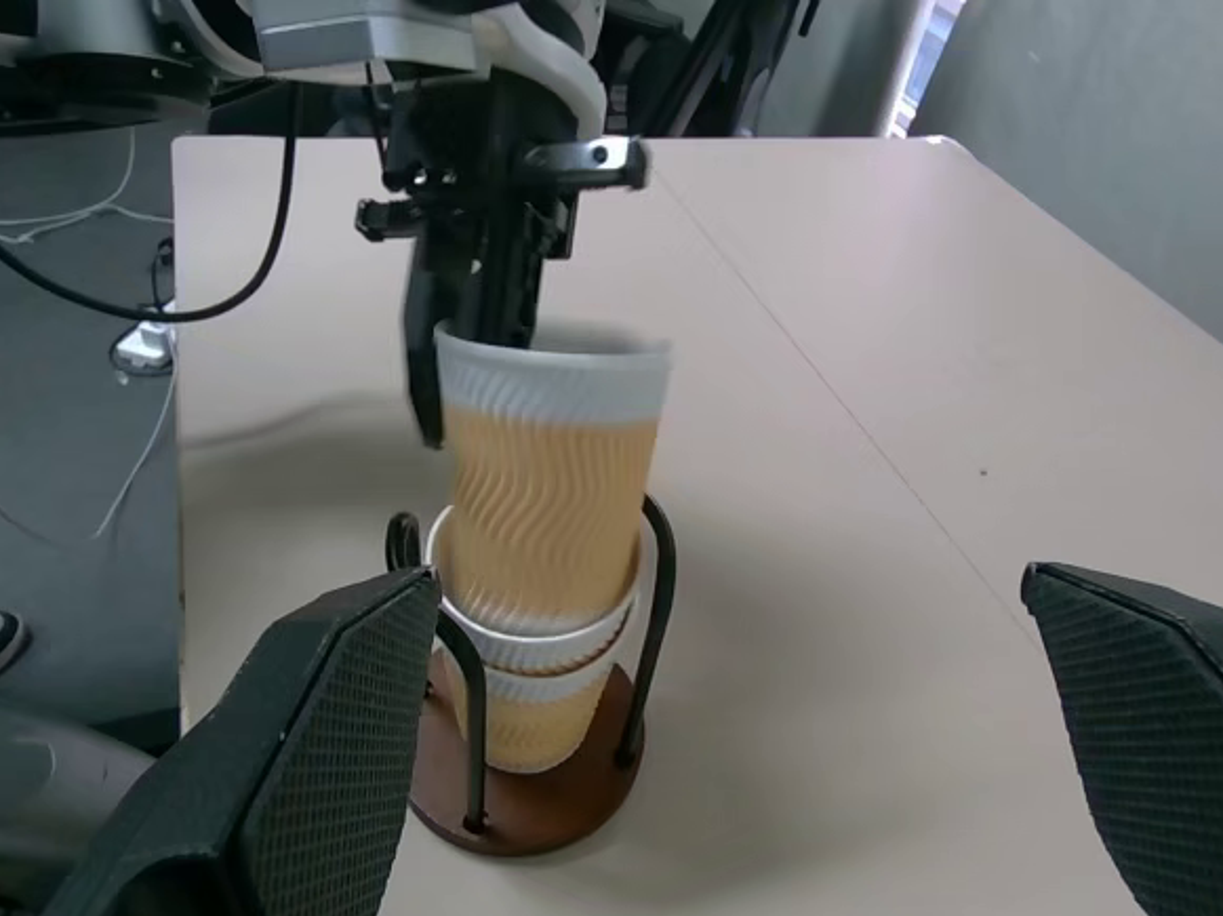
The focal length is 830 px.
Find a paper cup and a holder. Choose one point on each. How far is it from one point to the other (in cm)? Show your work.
Paper cup: pixel (552, 422), depth ≈ 22.0 cm
Holder: pixel (480, 809), depth ≈ 30.1 cm
Offset in the image plane ≈ 13.8 cm
Depth offset = 30.1 - 22.0 = 8.1 cm
Straight-line distance = √(offset in the image plane² + depth offset²) = √(13.8² + 8.1²) = 16.0 cm
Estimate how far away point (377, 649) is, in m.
0.082
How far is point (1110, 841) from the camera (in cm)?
8.6
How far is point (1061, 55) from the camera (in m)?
1.012
